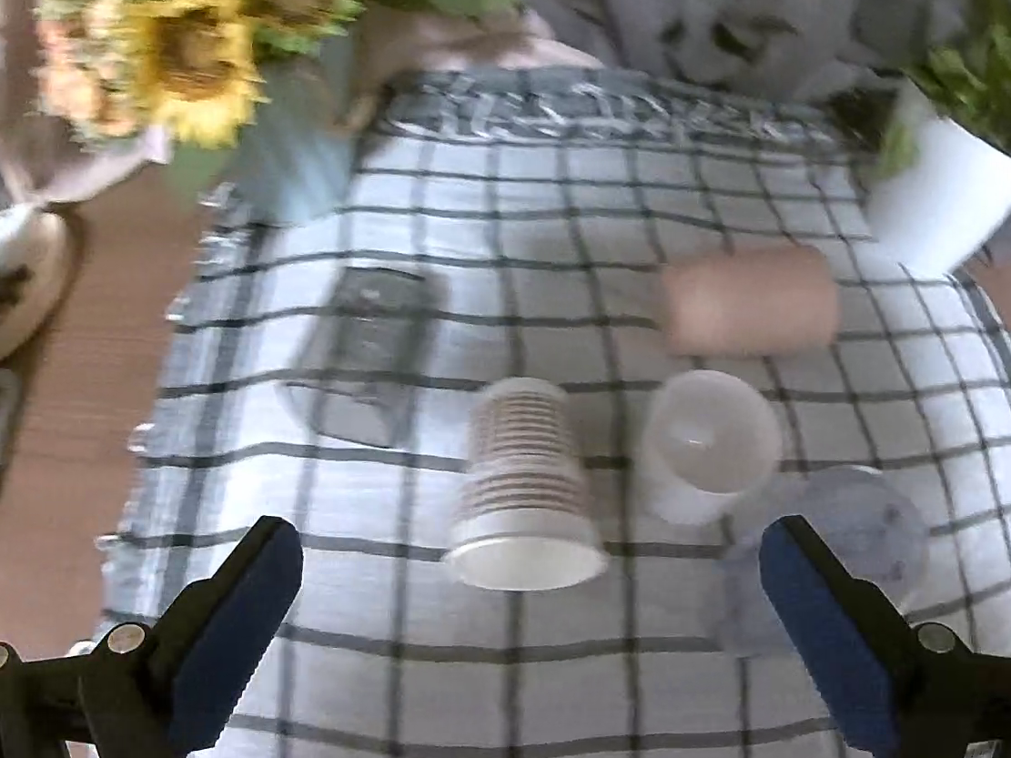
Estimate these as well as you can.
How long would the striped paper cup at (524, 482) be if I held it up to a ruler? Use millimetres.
Approx. 108 millimetres
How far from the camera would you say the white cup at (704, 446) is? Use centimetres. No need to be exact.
Approx. 26 centimetres
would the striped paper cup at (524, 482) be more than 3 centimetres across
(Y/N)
Y
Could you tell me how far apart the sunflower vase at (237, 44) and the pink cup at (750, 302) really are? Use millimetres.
Approx. 322 millimetres
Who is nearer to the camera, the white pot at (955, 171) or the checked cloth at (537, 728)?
The checked cloth
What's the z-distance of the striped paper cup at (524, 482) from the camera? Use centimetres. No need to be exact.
Approx. 25 centimetres
